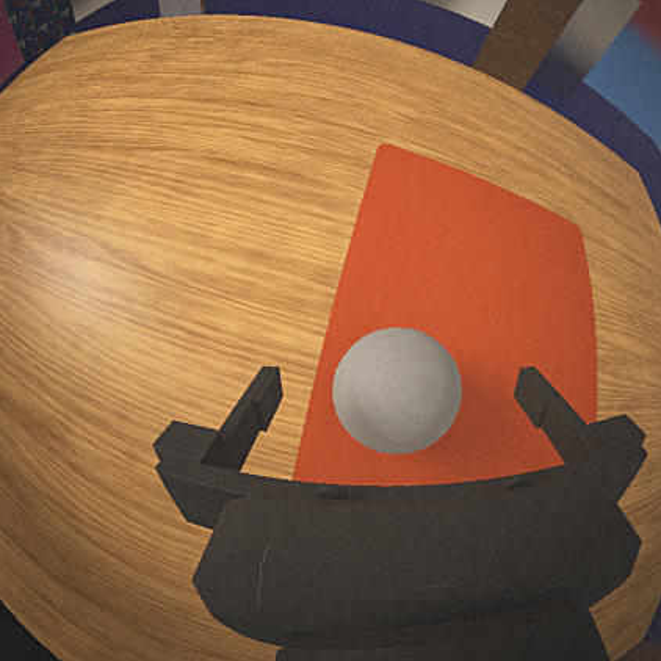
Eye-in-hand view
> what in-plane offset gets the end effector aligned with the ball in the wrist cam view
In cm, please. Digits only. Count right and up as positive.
[-0.1, -1.1]
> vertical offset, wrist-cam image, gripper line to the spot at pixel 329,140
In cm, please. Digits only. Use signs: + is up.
12.9
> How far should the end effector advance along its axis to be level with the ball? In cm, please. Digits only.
1.4
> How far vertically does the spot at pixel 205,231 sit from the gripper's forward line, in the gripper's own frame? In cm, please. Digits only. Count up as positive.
5.2
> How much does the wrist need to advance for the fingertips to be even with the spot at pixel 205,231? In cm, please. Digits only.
10.5
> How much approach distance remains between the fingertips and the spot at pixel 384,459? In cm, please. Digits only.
4.3
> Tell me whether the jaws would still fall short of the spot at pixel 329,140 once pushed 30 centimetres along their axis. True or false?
false
